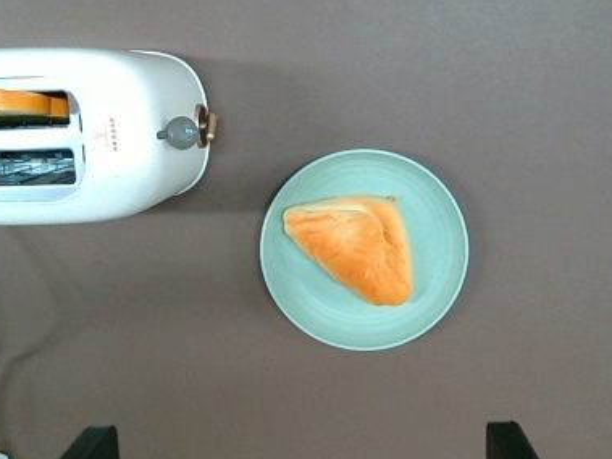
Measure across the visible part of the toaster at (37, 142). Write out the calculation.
True span: about 12.7 cm
Edges: (37, 49), (37, 223)
Span in pixels = 223 - 49 = 174 px
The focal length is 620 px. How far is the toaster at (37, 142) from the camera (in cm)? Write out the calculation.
Depth = focal length * true span / span in pixels = 620 * 12.7 / 174 = 45.3 cm
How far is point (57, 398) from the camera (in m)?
0.66
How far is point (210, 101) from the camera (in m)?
0.60
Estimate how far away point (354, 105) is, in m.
0.59
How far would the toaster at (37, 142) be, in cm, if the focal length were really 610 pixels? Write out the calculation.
Depth = focal length * true span / span in pixels = 610 * 12.7 / 174 = 44.5 cm
